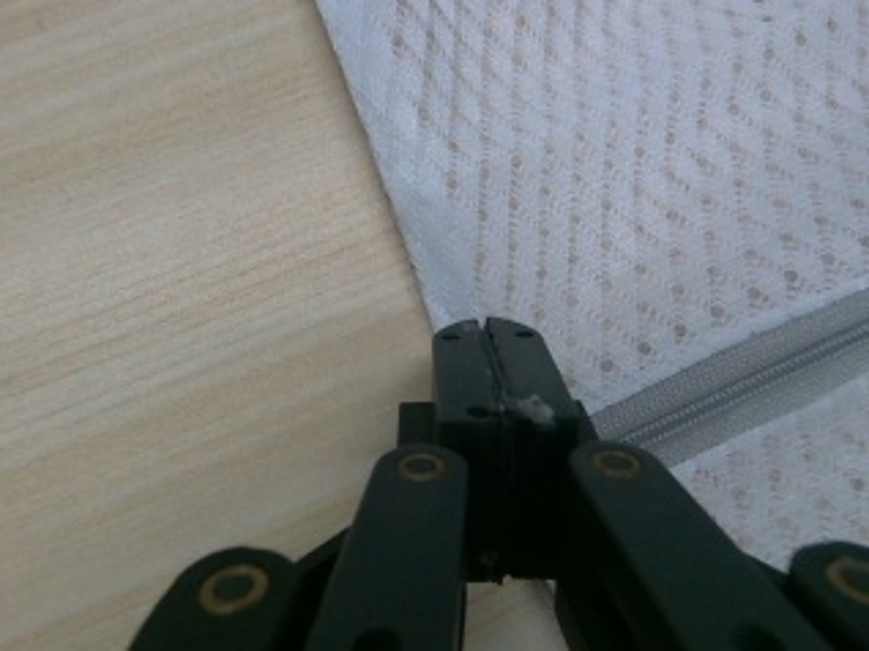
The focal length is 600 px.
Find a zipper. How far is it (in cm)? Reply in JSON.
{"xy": [815, 346], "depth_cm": 12.7}
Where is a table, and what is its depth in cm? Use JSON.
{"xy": [105, 274], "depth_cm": 11.2}
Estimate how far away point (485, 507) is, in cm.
7.4
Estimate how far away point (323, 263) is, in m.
0.116
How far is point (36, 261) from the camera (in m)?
0.110
